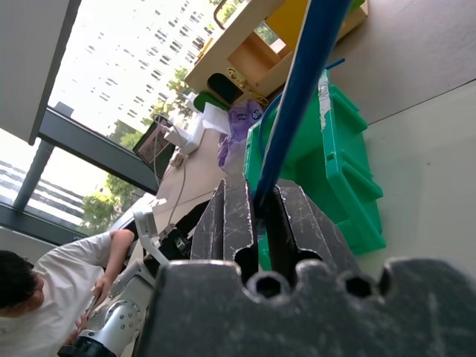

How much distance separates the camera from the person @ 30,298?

It's roughly 88.5 cm from the lens.

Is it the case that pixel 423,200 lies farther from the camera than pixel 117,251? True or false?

False

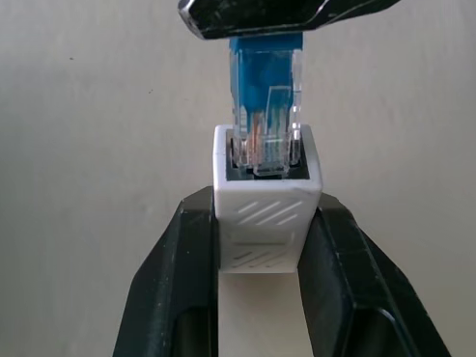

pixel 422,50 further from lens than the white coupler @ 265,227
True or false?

True

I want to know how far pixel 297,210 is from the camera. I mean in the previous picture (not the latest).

Roughly 7.7 cm from the viewpoint.

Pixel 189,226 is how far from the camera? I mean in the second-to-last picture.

It's about 40.3 cm away.

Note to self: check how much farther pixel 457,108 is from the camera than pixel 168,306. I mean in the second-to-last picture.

Pixel 457,108 sits 18.8 cm further back.

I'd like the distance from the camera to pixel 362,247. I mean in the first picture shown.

The camera is 23.4 cm from pixel 362,247.

